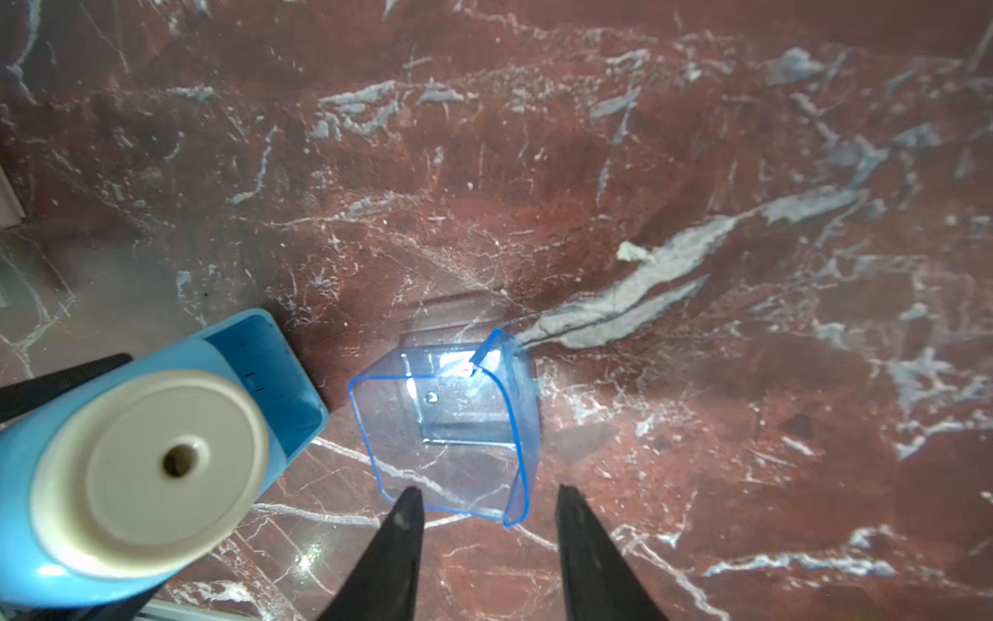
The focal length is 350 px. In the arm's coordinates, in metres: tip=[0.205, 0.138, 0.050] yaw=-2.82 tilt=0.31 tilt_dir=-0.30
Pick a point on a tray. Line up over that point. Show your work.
Tray: at (446, 430)
Where the gripper would land: (518, 412)
Error right in the image ≈ -0.031 m
Error up in the image ≈ -0.014 m
Image right, in the arm's axes = (cos(yaw), sin(yaw)) = (cos(-2.82), sin(-2.82)) = (-0.949, -0.316)
Image up, in the arm's axes = (-sin(yaw), cos(yaw)) = (0.316, -0.949)
Move = error right · image right + error up · image up = -0.031 · (-0.949, -0.316) + (-0.014) · (0.316, -0.949) = (0.025, 0.023) m
New position = tip + move = (0.205, 0.138) + (0.025, 0.023) = (0.230, 0.161) m
Distance to move = √(0.025² + 0.023²) = 0.034 m
Lined up before moving (within 0.02 m)? 0.034 ≥ 0.02, so no
